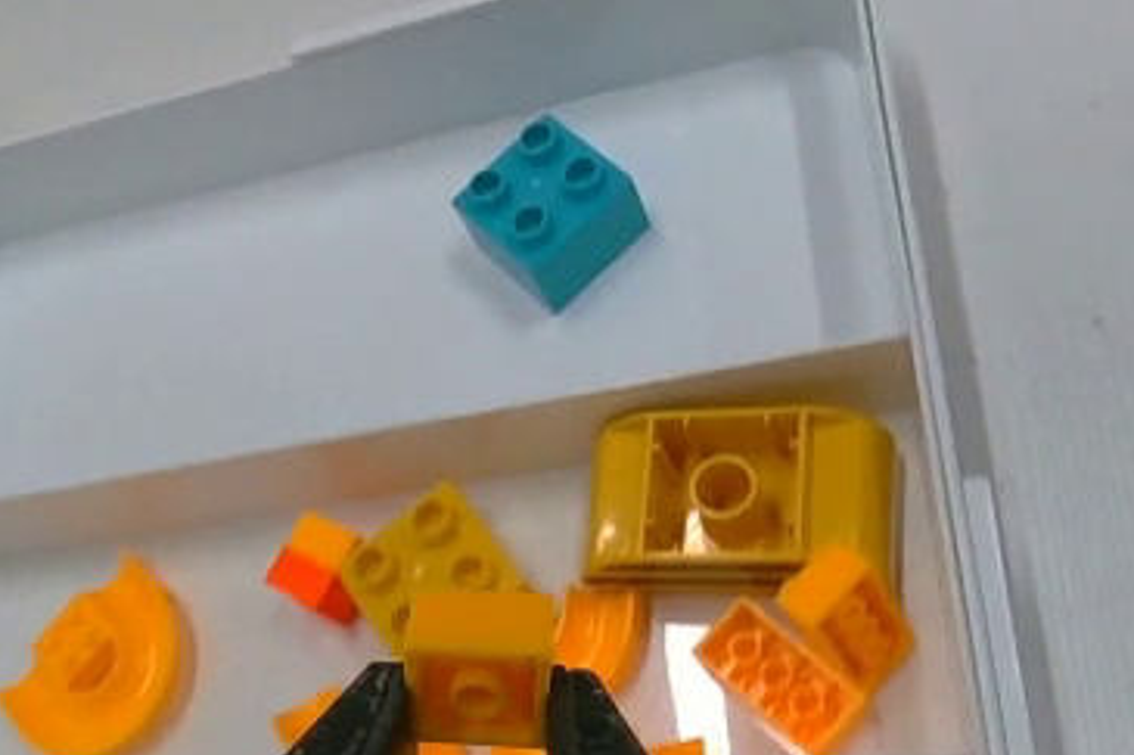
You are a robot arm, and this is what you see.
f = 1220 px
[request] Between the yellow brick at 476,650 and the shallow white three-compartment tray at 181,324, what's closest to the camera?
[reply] The yellow brick.
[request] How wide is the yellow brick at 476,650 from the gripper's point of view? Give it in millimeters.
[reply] Roughly 16 millimeters.
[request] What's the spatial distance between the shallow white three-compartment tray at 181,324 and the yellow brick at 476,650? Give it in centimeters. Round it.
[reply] Roughly 22 centimeters.
